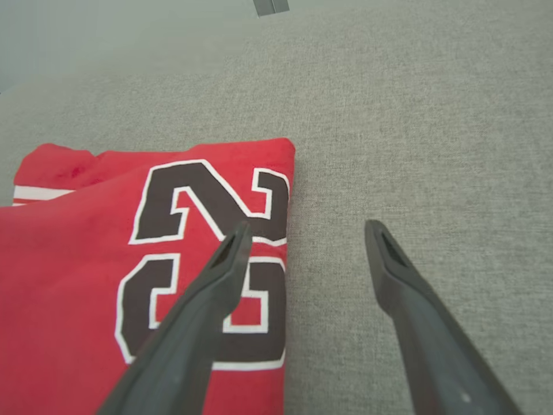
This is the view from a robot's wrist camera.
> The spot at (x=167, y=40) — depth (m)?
That's 0.352 m.
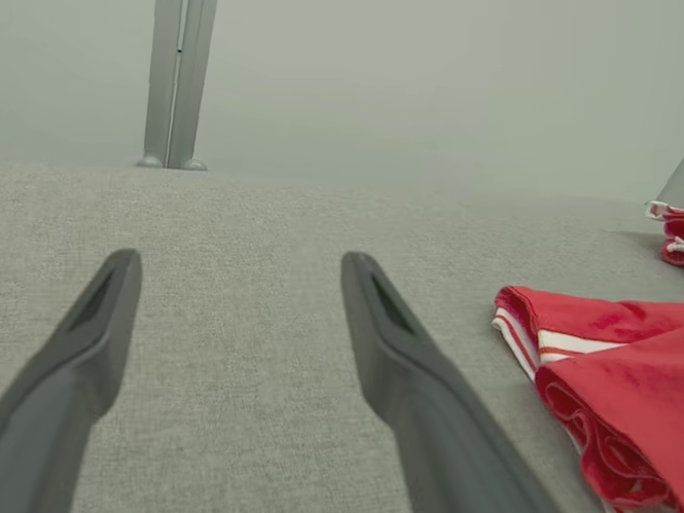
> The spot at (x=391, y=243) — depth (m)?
That's 0.374 m.
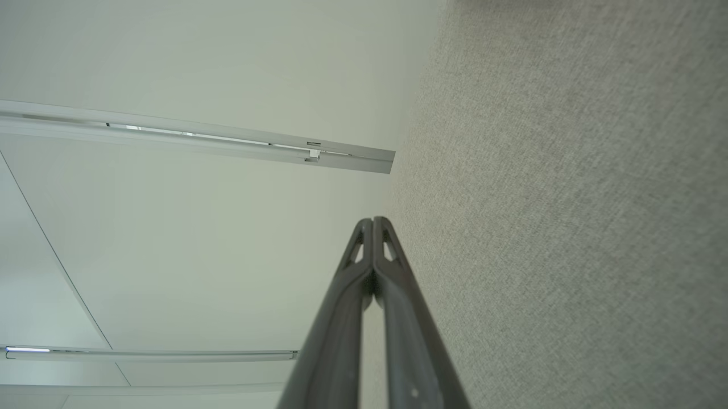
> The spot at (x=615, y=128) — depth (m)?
That's 0.119 m.
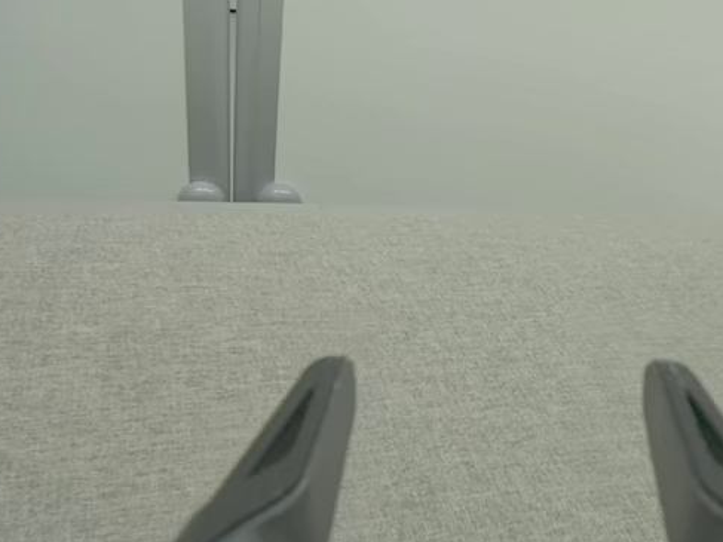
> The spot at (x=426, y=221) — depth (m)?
That's 0.371 m.
